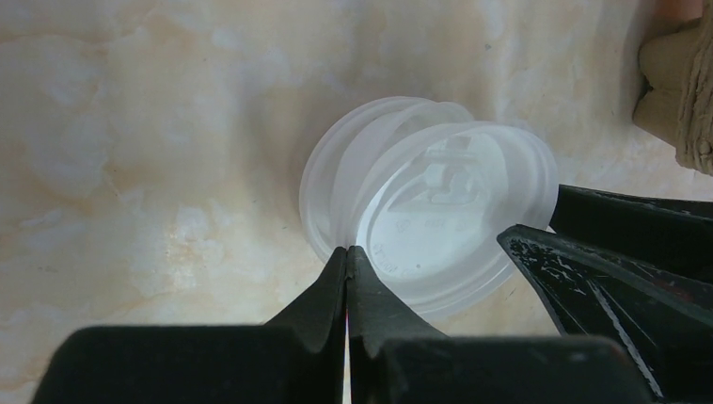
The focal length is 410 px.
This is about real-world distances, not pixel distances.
Prompt: Let me check the distance from pixel <373, 132> to pixel <310, 1>.
Response: roughly 6.0 cm

Prompt: Estimate, in the real 3D scene, the distance from pixel <575, 321> to pixel <293, 220>.
Response: roughly 13.1 cm

Prompt: Where along the depth axis is pixel <575, 321>, counting from the camera?
Response: roughly 17.0 cm

